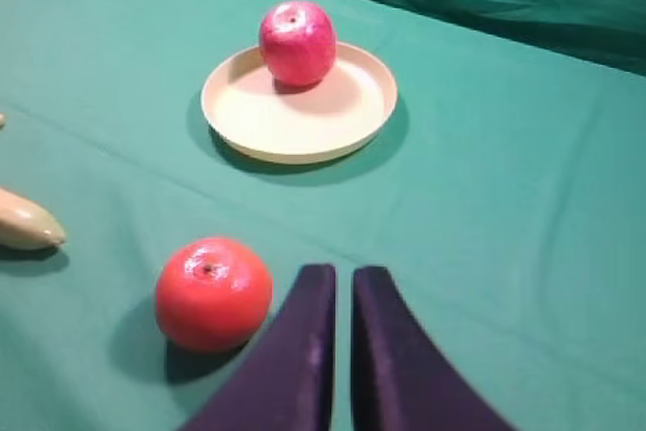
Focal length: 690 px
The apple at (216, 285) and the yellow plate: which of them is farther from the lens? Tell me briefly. The yellow plate.
